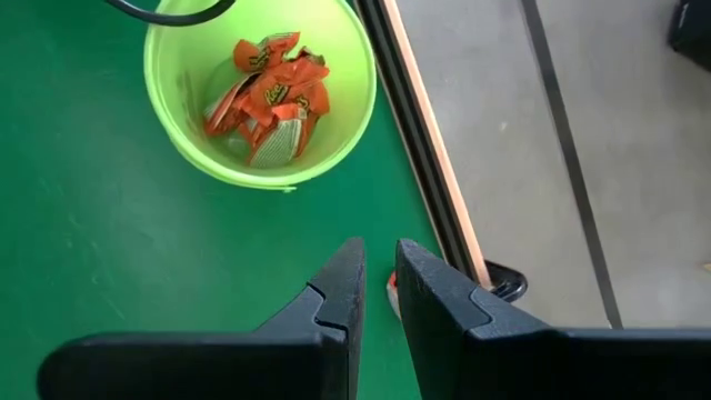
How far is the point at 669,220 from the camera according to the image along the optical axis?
1.740m

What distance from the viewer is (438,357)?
0.071 m

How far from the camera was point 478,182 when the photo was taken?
1397mm

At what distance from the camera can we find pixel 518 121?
1451 mm

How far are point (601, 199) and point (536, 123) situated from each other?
49.1 cm

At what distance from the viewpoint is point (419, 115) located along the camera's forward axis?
0.379m

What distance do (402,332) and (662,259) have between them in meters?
1.986

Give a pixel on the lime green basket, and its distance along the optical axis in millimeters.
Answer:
(332, 122), 307 millimeters

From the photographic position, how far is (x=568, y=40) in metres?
1.524

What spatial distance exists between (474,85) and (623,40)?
844 millimetres

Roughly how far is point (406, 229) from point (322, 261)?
96 mm

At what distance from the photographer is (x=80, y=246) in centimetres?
30.2

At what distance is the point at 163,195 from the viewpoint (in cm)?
32.0

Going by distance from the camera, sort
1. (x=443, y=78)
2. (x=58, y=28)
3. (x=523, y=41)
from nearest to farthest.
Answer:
1. (x=58, y=28)
2. (x=443, y=78)
3. (x=523, y=41)

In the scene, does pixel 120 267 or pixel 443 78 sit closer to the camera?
pixel 120 267

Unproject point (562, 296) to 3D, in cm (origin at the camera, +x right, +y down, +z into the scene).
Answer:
(90.6, 41.9, 154.2)

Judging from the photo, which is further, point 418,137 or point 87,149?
point 418,137

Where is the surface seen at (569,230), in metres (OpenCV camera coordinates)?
(0.937, 0.137, 1.547)

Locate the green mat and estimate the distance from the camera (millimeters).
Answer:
[100, 256], 306 millimeters
